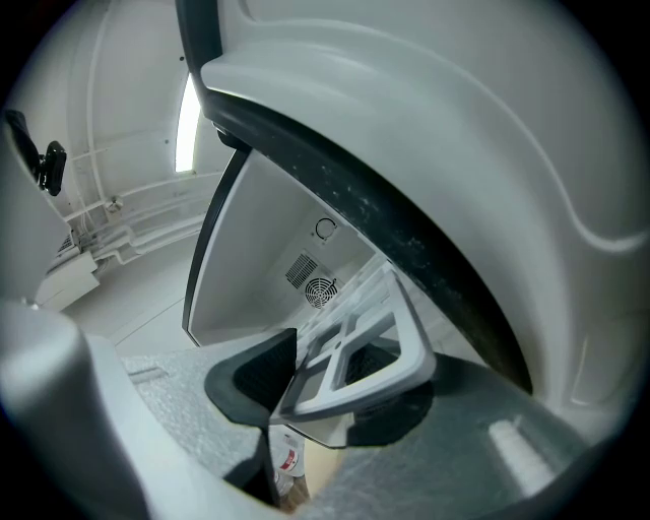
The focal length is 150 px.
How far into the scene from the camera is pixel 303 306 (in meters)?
0.395

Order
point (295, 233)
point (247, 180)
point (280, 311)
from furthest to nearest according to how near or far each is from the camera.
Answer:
point (280, 311) → point (295, 233) → point (247, 180)

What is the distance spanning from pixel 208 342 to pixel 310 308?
25.4 cm

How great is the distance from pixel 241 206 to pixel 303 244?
0.207m

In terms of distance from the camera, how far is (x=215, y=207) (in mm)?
146

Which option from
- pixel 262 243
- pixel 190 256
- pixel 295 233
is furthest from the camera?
pixel 190 256

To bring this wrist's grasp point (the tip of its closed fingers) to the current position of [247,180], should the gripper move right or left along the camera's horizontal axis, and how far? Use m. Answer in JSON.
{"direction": "left", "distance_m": 0.071}

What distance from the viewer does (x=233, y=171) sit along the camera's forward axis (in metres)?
0.130

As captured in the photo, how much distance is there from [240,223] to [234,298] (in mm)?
217

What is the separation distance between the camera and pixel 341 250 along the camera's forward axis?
13.05 inches

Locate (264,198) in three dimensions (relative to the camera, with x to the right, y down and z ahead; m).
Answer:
(-0.074, -0.072, 0.174)

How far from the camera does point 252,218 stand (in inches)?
7.31

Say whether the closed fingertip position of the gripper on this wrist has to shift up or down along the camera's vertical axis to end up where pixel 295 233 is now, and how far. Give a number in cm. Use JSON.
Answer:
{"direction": "up", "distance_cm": 11.0}

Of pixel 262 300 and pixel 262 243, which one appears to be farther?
pixel 262 300

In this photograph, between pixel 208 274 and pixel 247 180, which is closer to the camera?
pixel 247 180

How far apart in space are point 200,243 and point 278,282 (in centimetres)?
25.2

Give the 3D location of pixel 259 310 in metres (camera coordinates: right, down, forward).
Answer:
(-0.188, 0.152, 0.408)

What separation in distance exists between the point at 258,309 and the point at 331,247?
10.89 inches

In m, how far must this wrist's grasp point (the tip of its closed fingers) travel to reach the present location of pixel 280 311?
0.351

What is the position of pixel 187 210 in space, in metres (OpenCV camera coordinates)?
(-2.297, -0.781, 1.993)

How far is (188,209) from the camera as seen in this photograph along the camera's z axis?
6.569 ft

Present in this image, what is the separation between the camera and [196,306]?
214mm

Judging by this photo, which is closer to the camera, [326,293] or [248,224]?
[248,224]

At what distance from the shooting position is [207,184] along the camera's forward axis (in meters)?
2.121

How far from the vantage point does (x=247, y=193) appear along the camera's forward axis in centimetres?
14.7

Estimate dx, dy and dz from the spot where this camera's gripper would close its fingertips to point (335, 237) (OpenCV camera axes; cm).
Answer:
(3.0, -9.7, 22.2)

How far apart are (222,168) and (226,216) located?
3.184 metres
